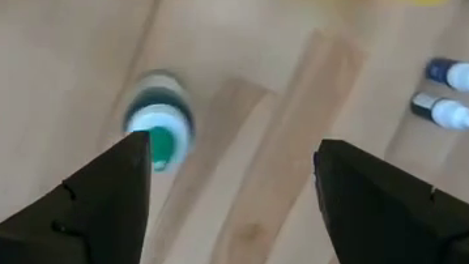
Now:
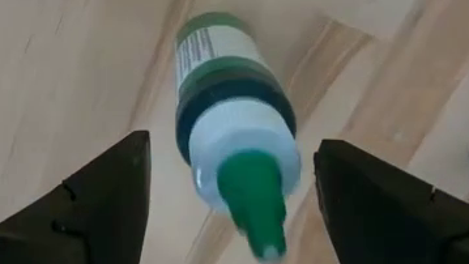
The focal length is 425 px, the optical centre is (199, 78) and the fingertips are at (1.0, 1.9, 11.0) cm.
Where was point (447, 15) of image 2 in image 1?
[318, 76]
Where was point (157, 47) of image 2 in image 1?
[118, 96]
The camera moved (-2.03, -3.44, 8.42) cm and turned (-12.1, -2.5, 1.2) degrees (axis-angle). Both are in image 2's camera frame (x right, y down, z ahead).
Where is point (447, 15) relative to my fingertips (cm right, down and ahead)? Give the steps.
Same point in image 1: (318, 76)
Lens distortion: small
Without the rotation = (318, 76) rotated by (12.1, 2.5, -1.2) degrees = (340, -19)
Shift in x = 340 - 447 = -107 px
Pixels from centre = 340 - 199 = 141 px
Depth = (focal length × move right - pixels from centre × move ahead) / shift = (425 × (-2.03) - 141 × 8.42) / (-107) = (-862.75 - 1187.22) / (-107) = -2049.97 / (-107) = 19.2 cm
Right of the camera = (x - centre x) × depth / focal length = (447 - 199) × 19.2 / 425 = 11.2 cm
Down from the camera = (y - centre y) × depth / focal length = (15 - 78) × 19.2 / 425 = -2.8 cm
From the fingertips = (right, down, depth) - fingertips = (11.2, -2.8, 19.2) - (1.0, 1.9, 11.0) = (10.2, -4.7, 8.2) cm
Between the fingers? no
